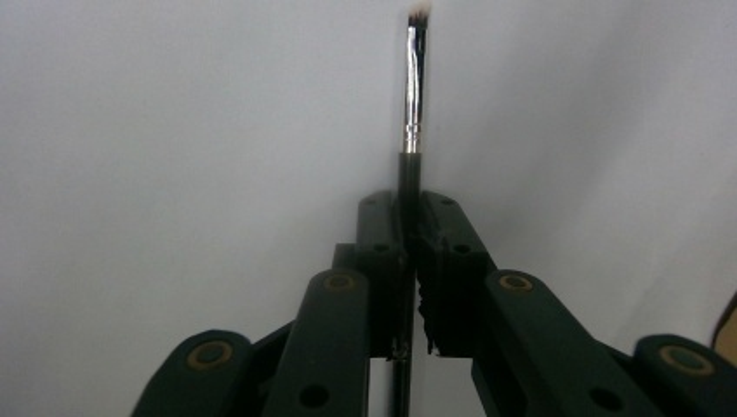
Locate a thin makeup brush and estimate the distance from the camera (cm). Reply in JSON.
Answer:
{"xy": [412, 96], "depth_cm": 9.9}

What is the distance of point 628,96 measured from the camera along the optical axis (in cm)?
10.3

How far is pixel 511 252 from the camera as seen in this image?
0.372ft

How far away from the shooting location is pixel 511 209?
11.0 centimetres

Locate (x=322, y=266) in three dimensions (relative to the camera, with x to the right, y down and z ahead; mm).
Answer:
(-13, 17, 111)

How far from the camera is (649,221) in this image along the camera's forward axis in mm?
114

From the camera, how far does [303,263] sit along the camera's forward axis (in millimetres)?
110

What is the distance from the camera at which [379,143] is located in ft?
0.335

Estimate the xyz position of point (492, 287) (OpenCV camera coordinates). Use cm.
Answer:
(2.2, 1.4, 6.7)

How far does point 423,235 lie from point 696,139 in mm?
89

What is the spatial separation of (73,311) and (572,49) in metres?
0.157

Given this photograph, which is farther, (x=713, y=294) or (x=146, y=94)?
(x=713, y=294)

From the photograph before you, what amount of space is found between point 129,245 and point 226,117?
4.6cm

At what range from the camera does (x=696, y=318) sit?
0.125 metres

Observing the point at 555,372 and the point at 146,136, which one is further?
the point at 146,136

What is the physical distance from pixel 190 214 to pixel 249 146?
0.025 meters

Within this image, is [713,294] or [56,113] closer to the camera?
[56,113]

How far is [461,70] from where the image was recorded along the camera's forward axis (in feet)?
0.322
